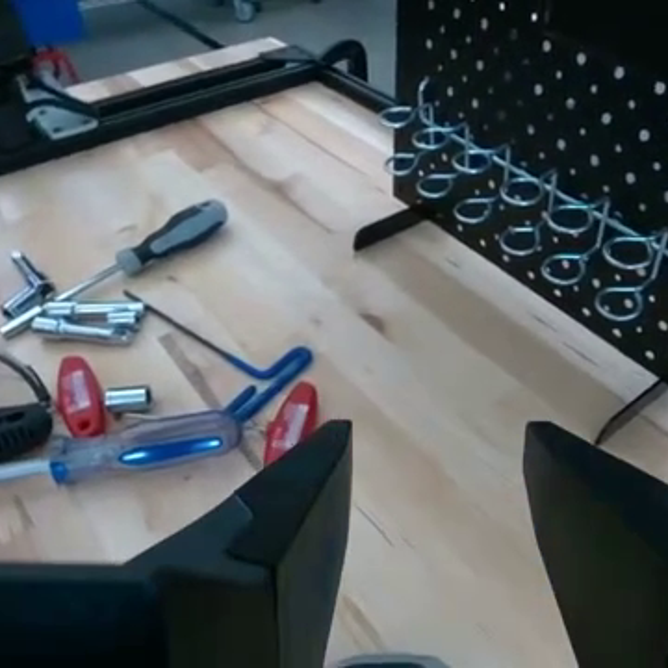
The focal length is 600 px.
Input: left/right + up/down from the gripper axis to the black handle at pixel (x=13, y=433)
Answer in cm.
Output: It's 23.3 centimeters left and 12.3 centimeters down.
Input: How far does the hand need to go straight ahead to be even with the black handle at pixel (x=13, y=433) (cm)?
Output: Approx. 21.7 centimeters.
